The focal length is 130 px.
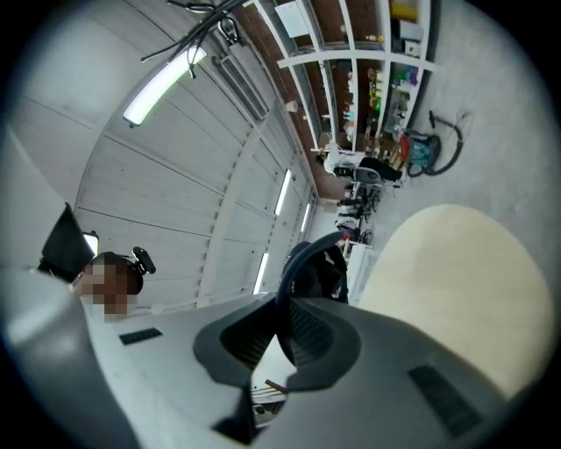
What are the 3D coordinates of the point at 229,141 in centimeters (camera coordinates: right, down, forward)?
(-88.3, -146.4, 191.9)

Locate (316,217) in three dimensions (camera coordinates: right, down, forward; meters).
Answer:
(1.429, -0.458, 5.360)

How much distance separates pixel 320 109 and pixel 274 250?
413.9 centimetres

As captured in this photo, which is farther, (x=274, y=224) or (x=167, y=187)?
(x=274, y=224)

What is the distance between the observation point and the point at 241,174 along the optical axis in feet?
7.11

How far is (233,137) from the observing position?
1.97 metres

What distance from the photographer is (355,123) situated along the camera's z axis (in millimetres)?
1812

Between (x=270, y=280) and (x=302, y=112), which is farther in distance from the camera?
(x=270, y=280)

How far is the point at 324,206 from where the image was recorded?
532.5cm

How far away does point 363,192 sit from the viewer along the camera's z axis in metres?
3.94

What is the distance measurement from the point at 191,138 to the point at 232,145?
0.77 meters

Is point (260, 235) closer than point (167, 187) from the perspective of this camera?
No

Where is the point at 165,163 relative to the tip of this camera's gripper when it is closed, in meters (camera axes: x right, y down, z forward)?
(-1.389, -0.830, 1.084)

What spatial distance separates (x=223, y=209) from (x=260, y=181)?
4.016 ft

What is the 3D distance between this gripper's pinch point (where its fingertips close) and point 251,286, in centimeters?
386.9

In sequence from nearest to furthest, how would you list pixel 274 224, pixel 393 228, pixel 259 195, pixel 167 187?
1. pixel 167 187
2. pixel 393 228
3. pixel 259 195
4. pixel 274 224

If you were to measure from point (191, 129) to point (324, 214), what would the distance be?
498.6 cm

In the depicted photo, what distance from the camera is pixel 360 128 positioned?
7.226 ft

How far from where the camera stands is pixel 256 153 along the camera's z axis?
259.0 centimetres

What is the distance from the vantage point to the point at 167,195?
1335mm

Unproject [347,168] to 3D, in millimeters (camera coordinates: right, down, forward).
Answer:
(1097, -986, 1956)

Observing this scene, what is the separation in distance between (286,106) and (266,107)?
381 mm

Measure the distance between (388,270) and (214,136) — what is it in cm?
248.5

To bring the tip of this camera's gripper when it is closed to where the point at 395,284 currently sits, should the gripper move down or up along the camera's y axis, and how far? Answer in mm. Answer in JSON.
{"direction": "down", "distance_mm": 157}

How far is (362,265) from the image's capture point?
1068mm

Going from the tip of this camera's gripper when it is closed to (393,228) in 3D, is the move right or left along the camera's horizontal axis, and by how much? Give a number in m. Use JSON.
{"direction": "right", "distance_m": 2.260}

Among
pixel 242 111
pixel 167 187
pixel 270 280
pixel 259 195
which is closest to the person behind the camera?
pixel 167 187
